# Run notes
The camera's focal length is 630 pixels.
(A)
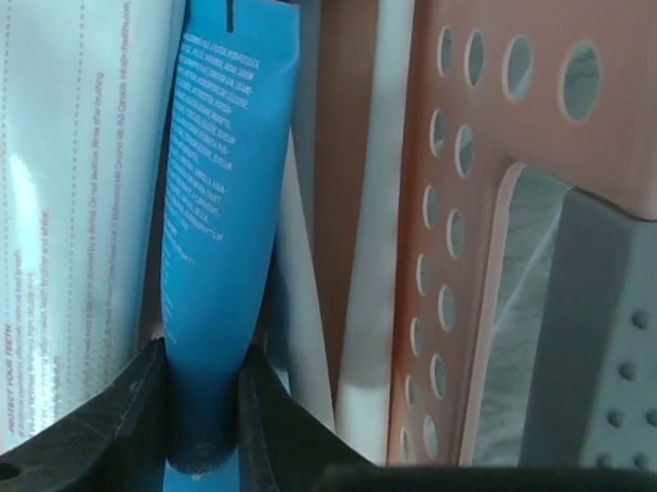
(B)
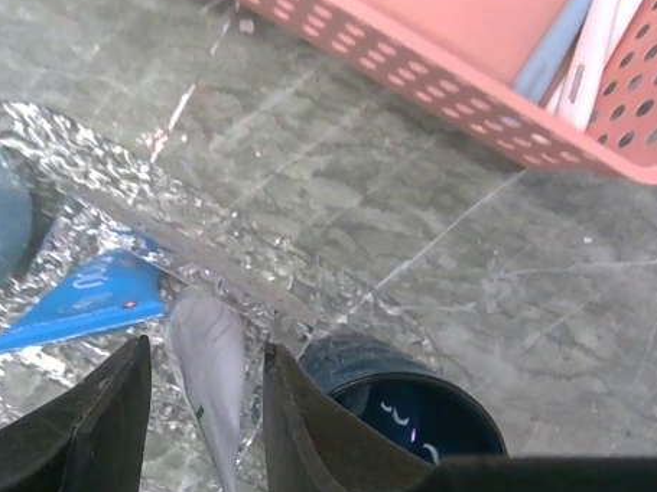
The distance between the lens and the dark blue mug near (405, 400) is 30.3 cm.
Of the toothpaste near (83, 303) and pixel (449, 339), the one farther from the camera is pixel (449, 339).
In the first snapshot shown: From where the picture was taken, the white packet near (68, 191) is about 11.8 cm away.
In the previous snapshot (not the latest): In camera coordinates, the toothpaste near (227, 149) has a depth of 10.4 cm.
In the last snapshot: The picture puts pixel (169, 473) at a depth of 30.6 cm.
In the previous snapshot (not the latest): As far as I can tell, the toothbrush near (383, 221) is 13.6 cm from the camera.
